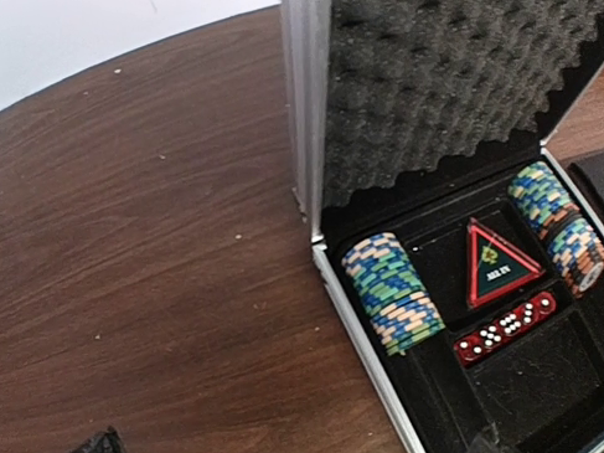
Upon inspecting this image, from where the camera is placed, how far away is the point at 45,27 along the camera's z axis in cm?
37.3

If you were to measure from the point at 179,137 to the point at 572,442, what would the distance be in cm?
38.7

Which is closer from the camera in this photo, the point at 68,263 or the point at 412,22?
the point at 412,22

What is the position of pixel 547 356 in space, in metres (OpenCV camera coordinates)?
(0.169, 0.087, 0.243)

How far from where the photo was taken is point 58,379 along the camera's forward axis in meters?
0.260

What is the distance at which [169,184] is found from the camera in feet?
1.097

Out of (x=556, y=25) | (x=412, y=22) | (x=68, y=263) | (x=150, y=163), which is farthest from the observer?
(x=150, y=163)

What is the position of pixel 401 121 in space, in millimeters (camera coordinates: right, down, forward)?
(51, -55, 208)

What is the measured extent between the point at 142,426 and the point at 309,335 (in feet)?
0.427

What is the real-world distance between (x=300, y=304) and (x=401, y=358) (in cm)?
7.6

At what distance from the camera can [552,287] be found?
0.255 m

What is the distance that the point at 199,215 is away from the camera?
12.53 inches

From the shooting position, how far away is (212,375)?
25.8cm

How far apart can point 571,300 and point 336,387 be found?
0.175m

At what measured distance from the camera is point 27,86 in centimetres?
42.2

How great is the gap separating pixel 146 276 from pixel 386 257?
17.5 cm

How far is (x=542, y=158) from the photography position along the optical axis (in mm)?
288

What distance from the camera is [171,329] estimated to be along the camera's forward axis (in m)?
0.275

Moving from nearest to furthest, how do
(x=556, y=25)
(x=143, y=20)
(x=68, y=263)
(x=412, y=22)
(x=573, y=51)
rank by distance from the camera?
(x=412, y=22) < (x=556, y=25) < (x=573, y=51) < (x=68, y=263) < (x=143, y=20)

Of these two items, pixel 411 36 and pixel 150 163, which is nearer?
pixel 411 36

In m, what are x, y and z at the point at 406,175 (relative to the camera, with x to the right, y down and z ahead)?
(0.069, -0.034, 0.271)

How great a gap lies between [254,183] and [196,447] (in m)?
0.201
